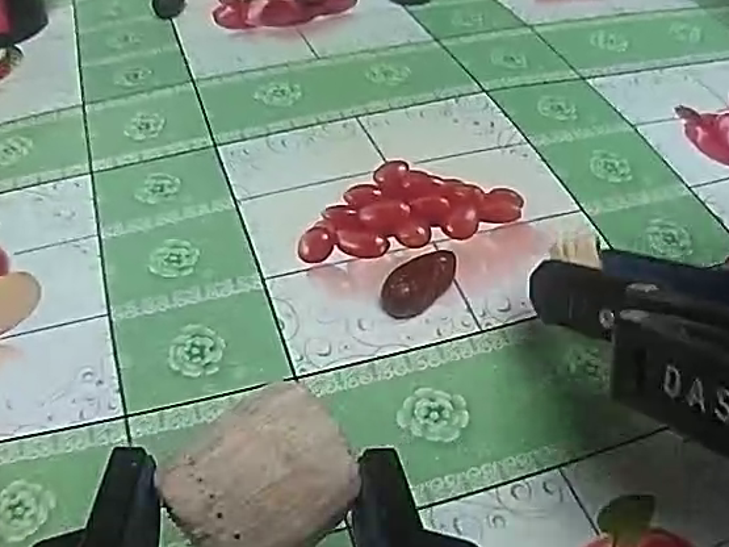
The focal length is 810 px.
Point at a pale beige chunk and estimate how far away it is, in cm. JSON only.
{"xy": [255, 505], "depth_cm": 10.3}
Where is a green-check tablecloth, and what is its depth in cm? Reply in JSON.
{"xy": [526, 107], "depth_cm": 37.2}
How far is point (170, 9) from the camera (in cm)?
47.5
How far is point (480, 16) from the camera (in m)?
0.446
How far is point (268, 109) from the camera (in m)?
0.390
